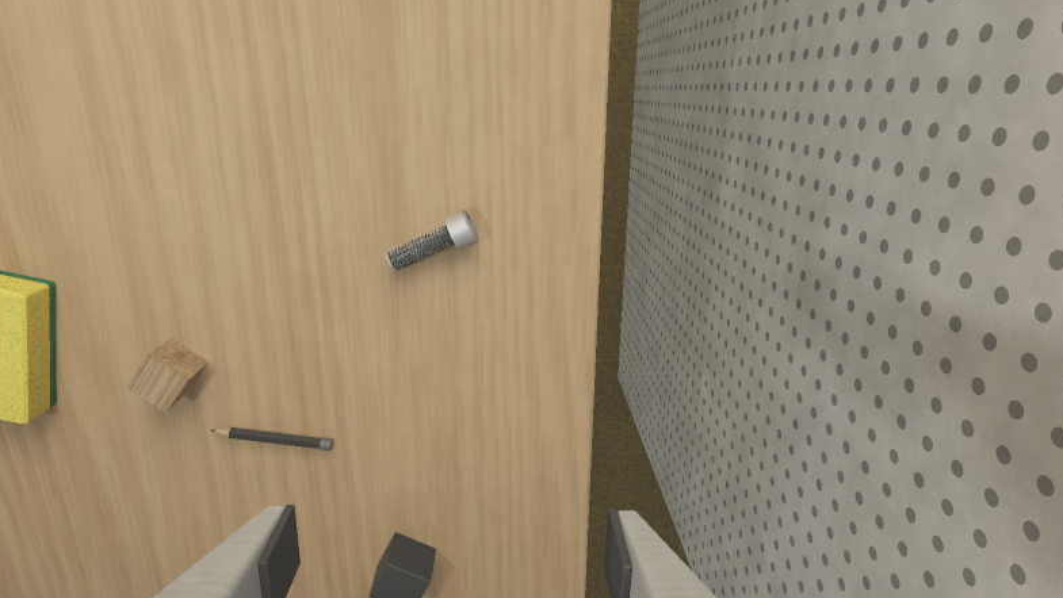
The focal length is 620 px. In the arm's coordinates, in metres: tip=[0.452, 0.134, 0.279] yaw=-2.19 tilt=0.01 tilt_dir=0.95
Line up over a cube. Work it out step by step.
Cube: pixel (167, 375)
Going straight down, the gripper lands at: (488, 243)
Gap right in the image ≈ -0.226 m
Gap up in the image ≈ -0.092 m
Image right, in the arm's axes = (cos(yaw), sin(yaw)) = (cos(-2.19), sin(-2.19)) = (-0.580, -0.814)
Image up, in the arm's axes = (-sin(yaw), cos(yaw)) = (0.814, -0.580)
Move = gap right × image right + gap up × image up = -0.226 × (-0.580, -0.814) + (-0.092) × (0.814, -0.580) = (0.056, 0.237) m
New position = tip + move = (0.452, 0.134) + (0.056, 0.237) = (0.508, 0.371) m
Length of the move = √(0.056² + 0.237²) = 0.244 m
Lined up already (within 0.02 m)? 0.244 ≥ 0.02, so no
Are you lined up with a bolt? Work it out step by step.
Bolt: pixel (435, 241)
Going straight down, the gripper lands at: (488, 243)
Gap right in the image ≈ -0.034 m
Gap up in the image ≈ 0.005 m
Image right, in the arm's axes = (cos(yaw), sin(yaw)) = (cos(-2.19), sin(-2.19)) = (-0.580, -0.814)
Image up, in the arm's axes = (-sin(yaw), cos(yaw)) = (0.814, -0.580)
Move = gap right × image right + gap up × image up = -0.034 × (-0.580, -0.814) + 0.005 × (0.814, -0.580) = (0.024, 0.025) m
New position = tip + move = (0.452, 0.134) + (0.024, 0.025) = (0.476, 0.159) m
Length of the move = √(0.024² + 0.025²) = 0.035 m
Lined up (within 0.02 m)? 0.035 ≥ 0.02, so no
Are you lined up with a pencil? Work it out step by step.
Pencil: pixel (276, 437)
Going straight down, the gripper lands at: (488, 243)
Gap right in the image ≈ -0.162 m
Gap up in the image ≈ -0.156 m
Image right, in the arm's axes = (cos(yaw), sin(yaw)) = (cos(-2.19), sin(-2.19)) = (-0.580, -0.814)
Image up, in the arm's axes = (-sin(yaw), cos(yaw)) = (0.814, -0.580)
Move = gap right × image right + gap up × image up = -0.162 × (-0.580, -0.814) + (-0.156) × (0.814, -0.580) = (-0.033, 0.222) m
New position = tip + move = (0.452, 0.134) + (-0.033, 0.222) = (0.419, 0.356) m
Length of the move = √((-0.033)² + 0.222²) = 0.224 m
Lined up (within 0.02 m)? 0.224 ≥ 0.02, so no
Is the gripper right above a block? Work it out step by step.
Block: pixel (402, 572)
Going straight down, the gripper lands at: (488, 243)
Gap right in the image ≈ -0.063 m
Gap up in the image ≈ -0.256 m
Image right, in the arm's axes = (cos(yaw), sin(yaw)) = (cos(-2.19), sin(-2.19)) = (-0.580, -0.814)
Image up, in the arm's axes = (-sin(yaw), cos(yaw)) = (0.814, -0.580)
Move = gap right × image right + gap up × image up = -0.063 × (-0.580, -0.814) + (-0.256) × (0.814, -0.580) = (-0.172, 0.200) m
New position = tip + move = (0.452, 0.134) + (-0.172, 0.200) = (0.280, 0.334) m
Length of the move = √((-0.172)² + 0.200²) = 0.264 m
Lined up (within 0.02 m)? 0.264 ≥ 0.02, so no
